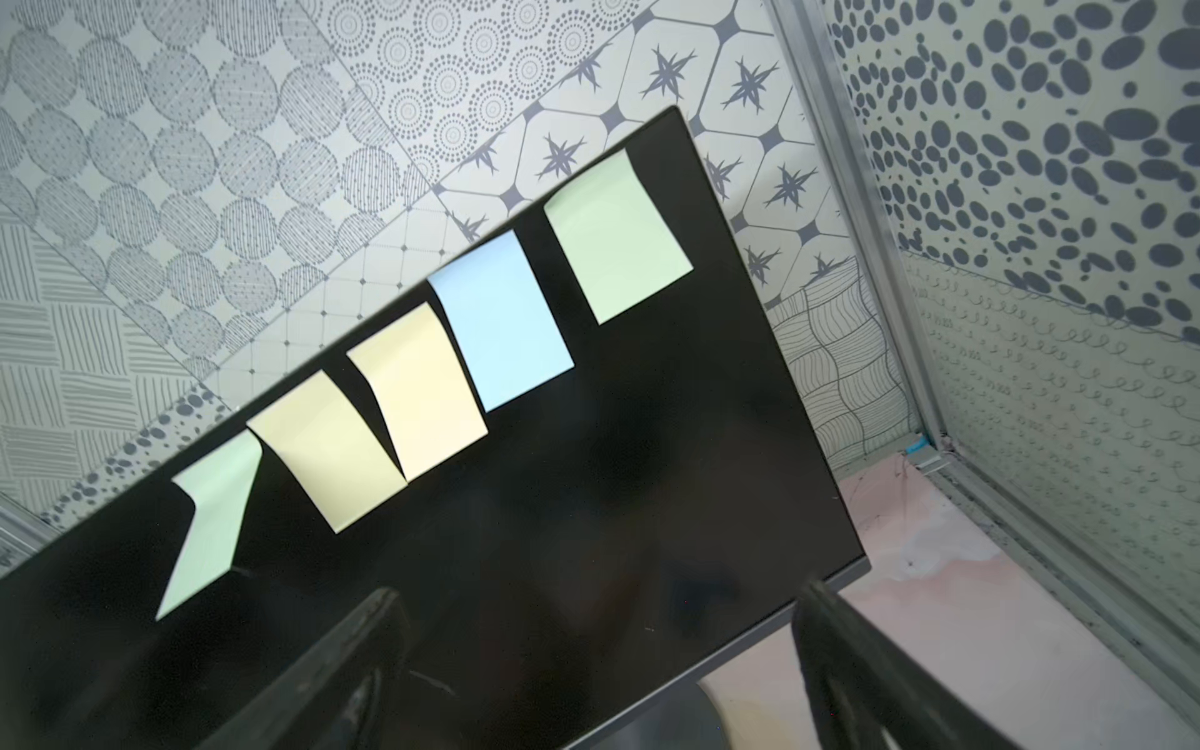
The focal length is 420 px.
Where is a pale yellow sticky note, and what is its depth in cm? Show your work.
Pixel: (406, 360)
Opposite edges: (388, 325), (450, 456)
Span in the image = sqrt((450 - 388)^2 + (456 - 325)^2) = 145 px
Actual span ≈ 7.6 cm
Distance = focal length * actual span / span in the image = 420 * 7.6 / 145 = 22.0 cm
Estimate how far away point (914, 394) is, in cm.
56.9
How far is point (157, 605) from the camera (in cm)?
25.9
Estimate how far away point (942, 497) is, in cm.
50.9
